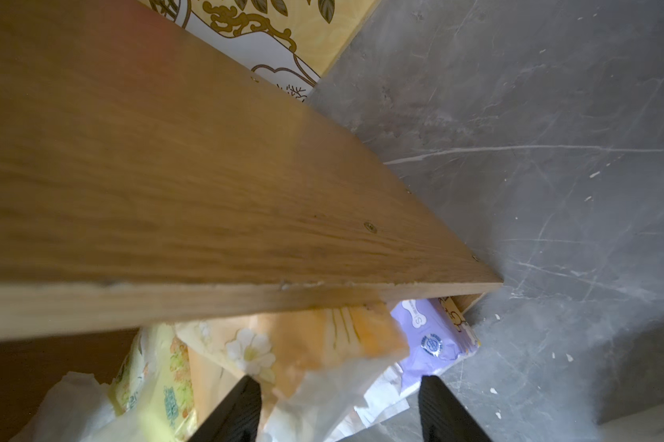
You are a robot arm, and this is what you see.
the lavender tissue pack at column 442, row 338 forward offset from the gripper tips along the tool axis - 3.2 inches
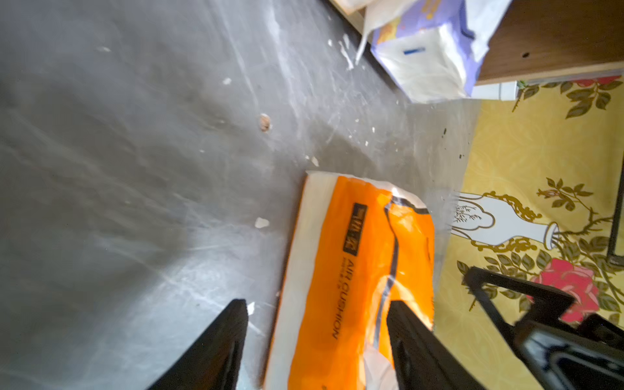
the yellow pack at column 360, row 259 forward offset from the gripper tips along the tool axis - 1.1 inches
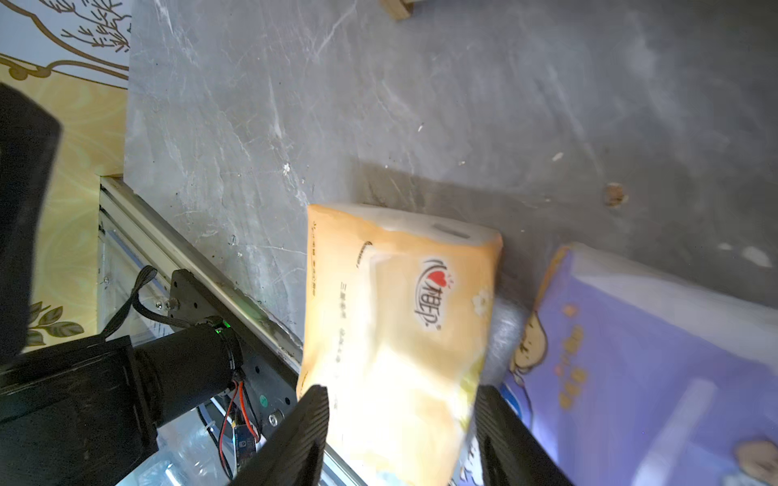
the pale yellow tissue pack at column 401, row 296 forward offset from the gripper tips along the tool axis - 1.3 inches
